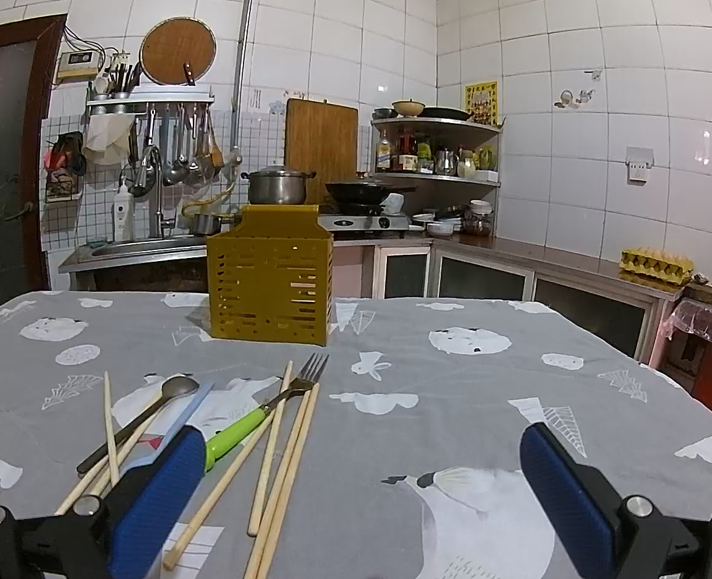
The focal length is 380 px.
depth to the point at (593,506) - 0.061 m
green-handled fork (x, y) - (258,416)
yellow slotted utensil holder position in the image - (271,292)
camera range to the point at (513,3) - 1.668 m
